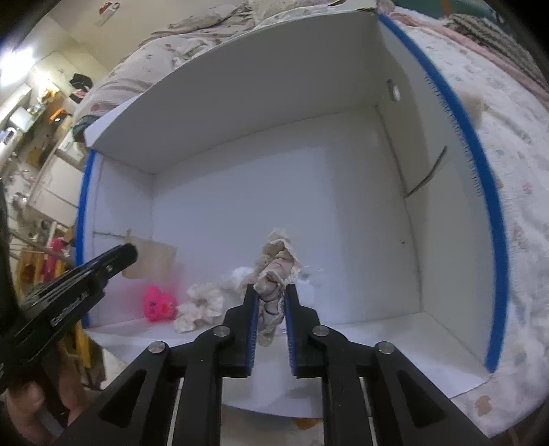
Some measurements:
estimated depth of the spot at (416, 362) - 8.3 centimeters.
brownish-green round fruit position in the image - Not in this picture.
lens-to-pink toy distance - 21.4 centimeters.
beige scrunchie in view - Yes.
